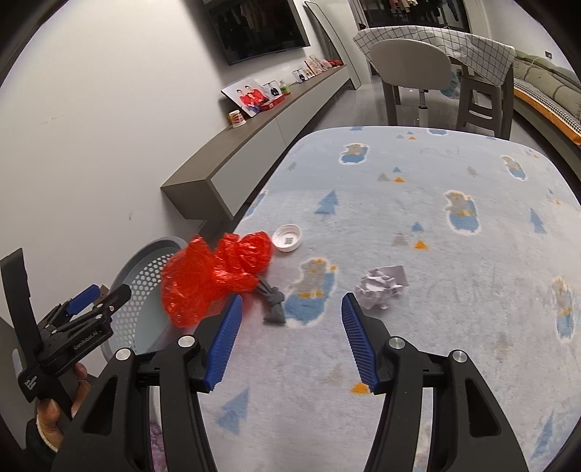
**Question:** Guess how far the spot at pixel (303, 116) is from the lens.
Options: 121.5cm | 49.1cm | 77.2cm
**Answer:** 121.5cm

**Question:** From this vantage point, how far off is the spot at pixel (406, 114)?
Options: 150.6cm | 295.1cm | 578.1cm | 1132.5cm
**Answer:** 150.6cm

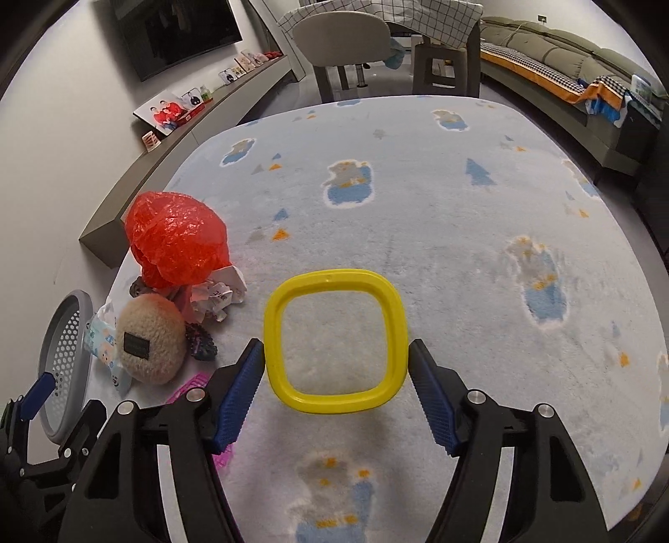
**Question:** Guess how far the spot at pixel (279, 244) is from the lens.
Options: 41.0cm | 72.3cm | 127.2cm | 23.3cm
**Answer:** 23.3cm

**Question:** From this vantage point, how far off is the spot at pixel (409, 110)?
Options: 17.7cm | 69.4cm | 35.1cm
**Answer:** 35.1cm

